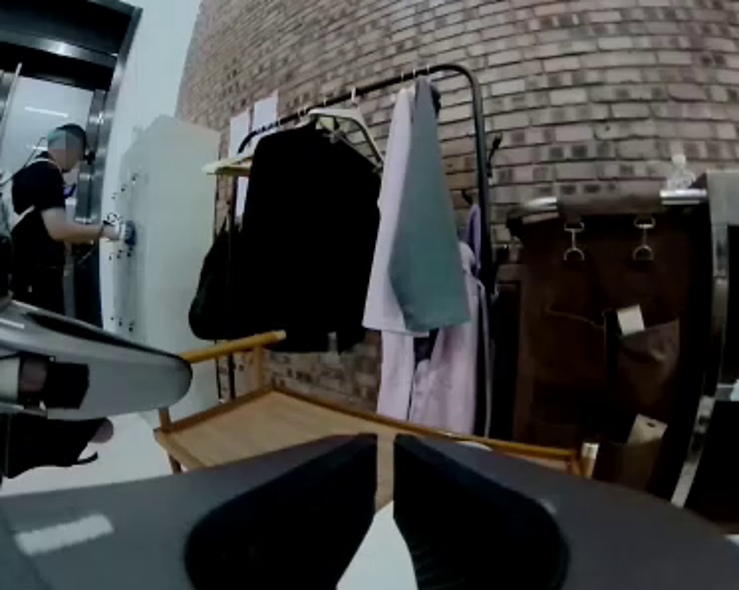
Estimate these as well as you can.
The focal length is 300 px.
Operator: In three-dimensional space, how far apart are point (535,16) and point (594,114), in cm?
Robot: roughly 42.5 cm
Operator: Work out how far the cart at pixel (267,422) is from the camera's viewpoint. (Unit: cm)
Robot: roughly 53.6 cm
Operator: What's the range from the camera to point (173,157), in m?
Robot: roughly 1.436 m
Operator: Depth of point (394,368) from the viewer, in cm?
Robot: roughly 69.7 cm
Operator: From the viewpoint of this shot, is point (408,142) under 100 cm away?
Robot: yep
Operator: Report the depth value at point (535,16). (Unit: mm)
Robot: roughly 693 mm
